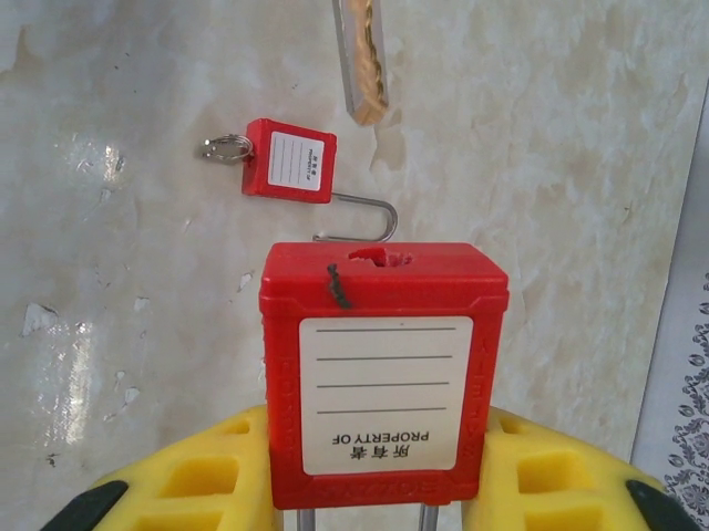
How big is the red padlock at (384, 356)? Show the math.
Real size ≈ 3.8 cm
Endpoints: (384, 245), (384, 503)
Apparent size = 503 − 245 = 258 px
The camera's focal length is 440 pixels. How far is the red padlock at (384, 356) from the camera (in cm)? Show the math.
Depth = focal length × real size ÷ apparent size = 440 × 3.8 ÷ 258 = 6.5 cm
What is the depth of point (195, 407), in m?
0.240
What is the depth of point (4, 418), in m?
0.195
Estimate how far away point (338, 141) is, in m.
0.264
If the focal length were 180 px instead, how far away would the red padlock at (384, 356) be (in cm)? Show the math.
Depth = focal length × real size ÷ apparent size = 180 × 3.8 ÷ 258 = 2.7 cm
